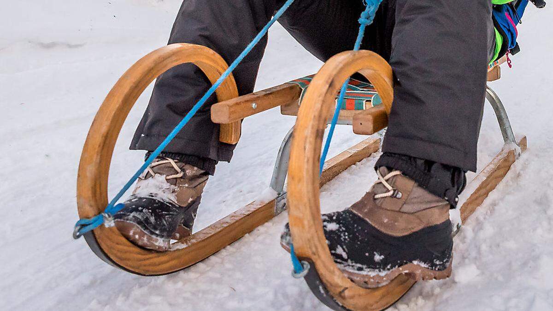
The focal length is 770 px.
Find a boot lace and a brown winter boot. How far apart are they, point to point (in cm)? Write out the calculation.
Boot lace: pixel (165, 162), depth ≈ 138.3 cm
Brown winter boot: pixel (390, 234), depth ≈ 123.4 cm
Difference in the image plane ≈ 40.0 cm
Depth difference = 138.3 - 123.4 = 14.9 cm
Straight-line distance = √(difference in the image plane² + depth difference²) = √(40.0² + 14.9²) = 42.7 cm
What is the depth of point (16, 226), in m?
1.674
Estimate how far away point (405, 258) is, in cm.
124.8
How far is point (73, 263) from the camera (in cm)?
149.6
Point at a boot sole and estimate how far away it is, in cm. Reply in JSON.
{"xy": [393, 274], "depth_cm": 123.9}
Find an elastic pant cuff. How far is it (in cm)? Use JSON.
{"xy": [428, 174], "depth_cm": 123.8}
